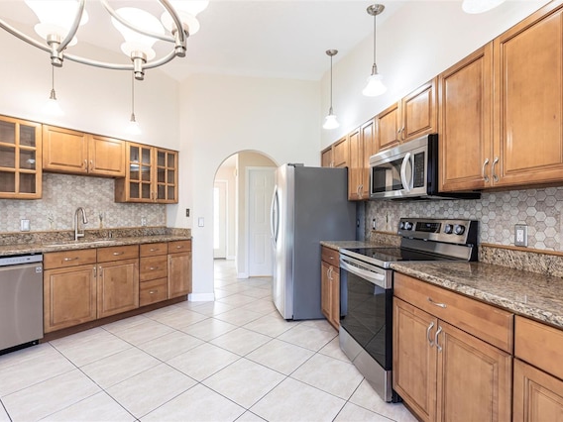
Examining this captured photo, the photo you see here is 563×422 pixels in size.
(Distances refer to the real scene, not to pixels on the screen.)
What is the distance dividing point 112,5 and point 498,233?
3699 millimetres

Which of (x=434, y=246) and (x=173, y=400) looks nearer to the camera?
(x=173, y=400)

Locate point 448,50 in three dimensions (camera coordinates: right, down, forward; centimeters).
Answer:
(118, -114, 213)

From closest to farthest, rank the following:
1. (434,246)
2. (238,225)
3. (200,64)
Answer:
(434,246) → (200,64) → (238,225)

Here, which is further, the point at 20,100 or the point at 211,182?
the point at 211,182

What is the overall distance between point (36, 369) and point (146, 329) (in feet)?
3.19

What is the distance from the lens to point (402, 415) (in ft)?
5.95

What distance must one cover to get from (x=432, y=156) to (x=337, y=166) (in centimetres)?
174

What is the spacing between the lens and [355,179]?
10.6 ft

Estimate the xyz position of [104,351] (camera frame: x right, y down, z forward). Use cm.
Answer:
(-160, 126, 255)

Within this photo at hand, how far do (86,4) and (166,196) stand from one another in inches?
89.3

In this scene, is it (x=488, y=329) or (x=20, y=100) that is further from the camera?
(x=20, y=100)

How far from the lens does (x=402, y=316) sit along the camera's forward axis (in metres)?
1.82

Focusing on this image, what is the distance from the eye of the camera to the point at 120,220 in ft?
12.6

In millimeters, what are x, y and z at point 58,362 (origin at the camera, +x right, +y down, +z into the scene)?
(-1854, 1258, 2339)

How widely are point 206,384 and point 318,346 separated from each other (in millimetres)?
1108

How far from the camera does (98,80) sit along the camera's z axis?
3.43 metres

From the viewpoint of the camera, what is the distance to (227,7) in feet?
9.03

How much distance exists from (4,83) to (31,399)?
2.81 m

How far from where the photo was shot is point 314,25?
3.06 metres

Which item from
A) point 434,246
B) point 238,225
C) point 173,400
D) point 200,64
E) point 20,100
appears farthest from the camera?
point 238,225

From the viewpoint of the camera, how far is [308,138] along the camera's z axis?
4.43 metres

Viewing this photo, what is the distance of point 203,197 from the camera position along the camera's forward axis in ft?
13.5
